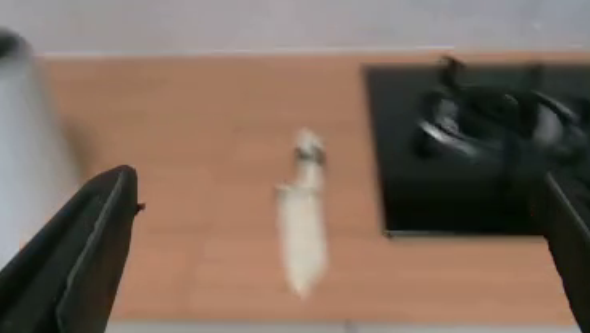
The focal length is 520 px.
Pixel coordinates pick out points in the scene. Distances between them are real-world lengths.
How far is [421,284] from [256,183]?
0.725 feet

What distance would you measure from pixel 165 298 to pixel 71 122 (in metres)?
0.372

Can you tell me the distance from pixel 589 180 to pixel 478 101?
0.178 metres

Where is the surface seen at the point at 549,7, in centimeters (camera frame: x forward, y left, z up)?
(89.5, -43.0, 26.9)

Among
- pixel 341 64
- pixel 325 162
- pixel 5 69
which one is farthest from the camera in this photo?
pixel 341 64

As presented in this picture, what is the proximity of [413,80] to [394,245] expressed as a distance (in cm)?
34.9

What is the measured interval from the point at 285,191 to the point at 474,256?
0.205 m

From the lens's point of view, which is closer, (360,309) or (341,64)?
(360,309)

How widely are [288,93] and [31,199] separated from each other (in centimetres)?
39.6

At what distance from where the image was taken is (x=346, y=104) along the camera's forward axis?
73.8 cm

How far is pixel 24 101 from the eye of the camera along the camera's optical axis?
18.42 inches

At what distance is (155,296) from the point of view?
1.529ft

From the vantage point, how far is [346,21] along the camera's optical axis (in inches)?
36.16

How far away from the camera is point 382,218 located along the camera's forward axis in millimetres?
537

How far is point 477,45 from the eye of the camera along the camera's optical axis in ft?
3.060

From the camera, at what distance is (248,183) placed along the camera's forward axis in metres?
0.596

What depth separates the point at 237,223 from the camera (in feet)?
1.779

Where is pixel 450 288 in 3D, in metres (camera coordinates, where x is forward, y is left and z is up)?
(0.462, -0.139, -0.110)

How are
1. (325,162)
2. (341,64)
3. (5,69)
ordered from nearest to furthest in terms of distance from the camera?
(5,69), (325,162), (341,64)

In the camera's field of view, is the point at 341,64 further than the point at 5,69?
Yes

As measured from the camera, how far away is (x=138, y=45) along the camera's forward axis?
95.2 cm

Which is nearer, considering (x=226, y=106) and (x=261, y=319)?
(x=261, y=319)

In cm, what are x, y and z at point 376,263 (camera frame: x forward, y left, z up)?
(48.8, -7.7, -9.1)
